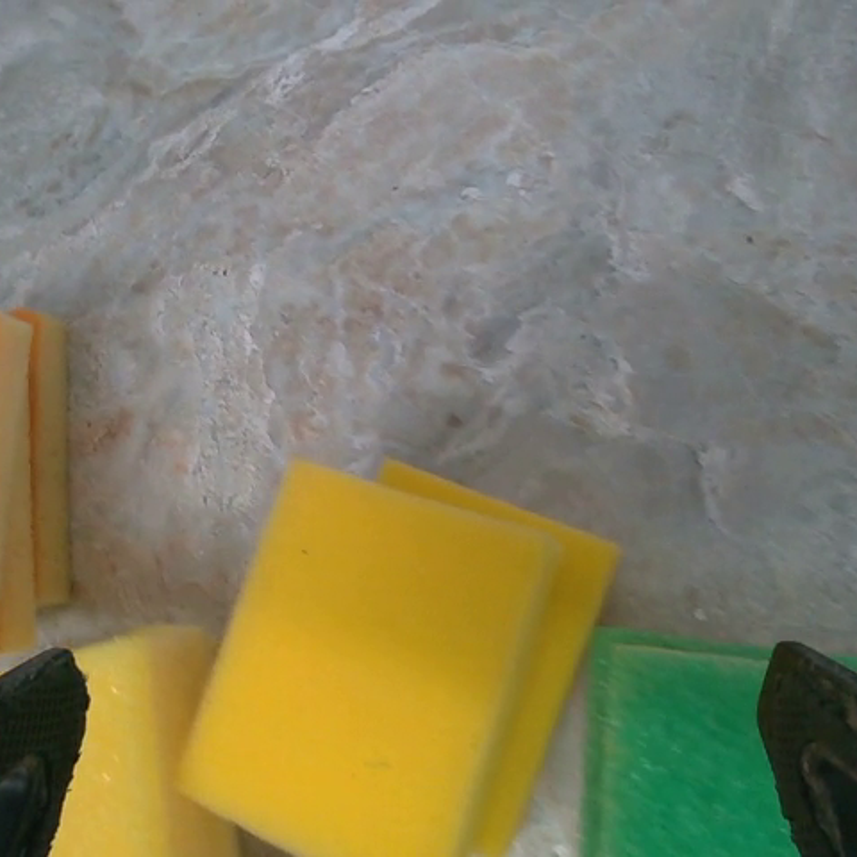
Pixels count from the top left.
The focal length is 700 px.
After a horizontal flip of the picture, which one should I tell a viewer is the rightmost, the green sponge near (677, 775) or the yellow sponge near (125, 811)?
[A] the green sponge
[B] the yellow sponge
[B] the yellow sponge
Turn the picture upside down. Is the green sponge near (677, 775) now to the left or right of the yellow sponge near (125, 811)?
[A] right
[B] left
[B] left
